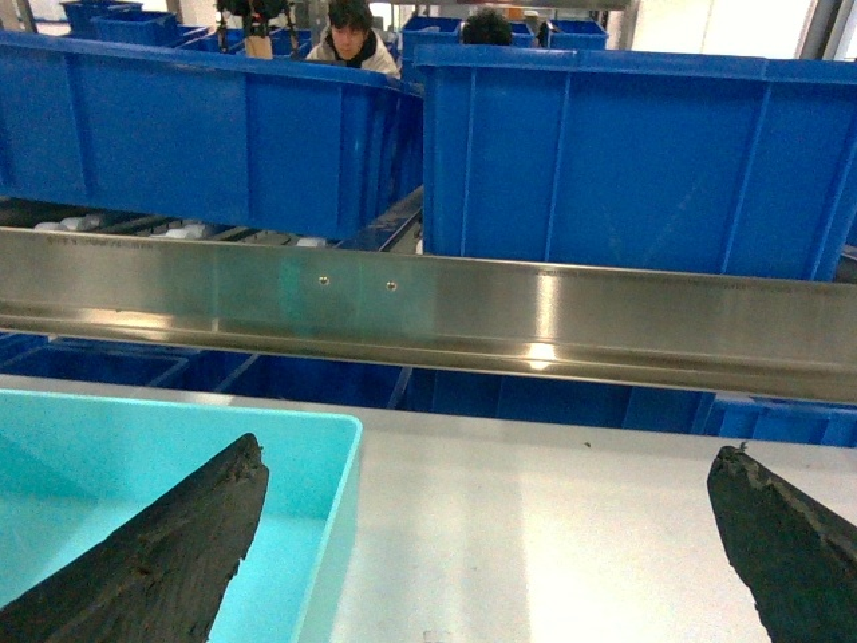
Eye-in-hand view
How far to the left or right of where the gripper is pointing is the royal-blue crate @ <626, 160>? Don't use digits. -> right by twelve centimetres
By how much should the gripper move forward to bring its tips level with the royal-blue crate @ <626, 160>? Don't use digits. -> thirty-three centimetres
